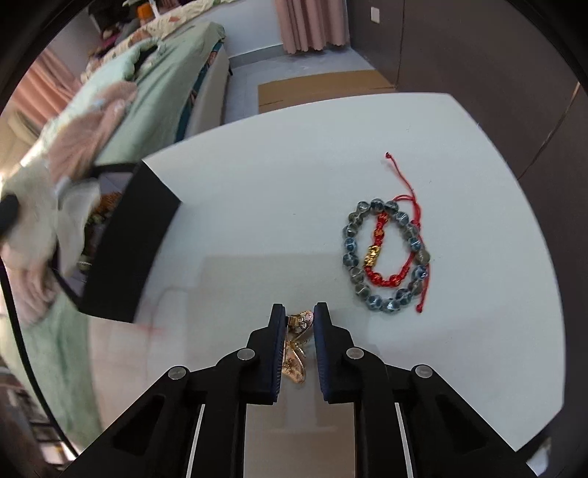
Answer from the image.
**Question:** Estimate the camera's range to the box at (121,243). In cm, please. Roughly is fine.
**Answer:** 13 cm

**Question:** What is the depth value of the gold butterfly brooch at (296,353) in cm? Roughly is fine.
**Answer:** 12 cm

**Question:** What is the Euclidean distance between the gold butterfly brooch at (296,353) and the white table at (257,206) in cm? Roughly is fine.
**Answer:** 11 cm

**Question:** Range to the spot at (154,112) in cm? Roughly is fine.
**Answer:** 33 cm

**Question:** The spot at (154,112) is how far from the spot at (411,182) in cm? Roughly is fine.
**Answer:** 48 cm

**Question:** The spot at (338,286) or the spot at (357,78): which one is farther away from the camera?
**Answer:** the spot at (357,78)

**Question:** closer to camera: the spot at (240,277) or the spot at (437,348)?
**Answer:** the spot at (437,348)

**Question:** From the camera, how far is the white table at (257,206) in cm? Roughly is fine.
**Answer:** 17 cm

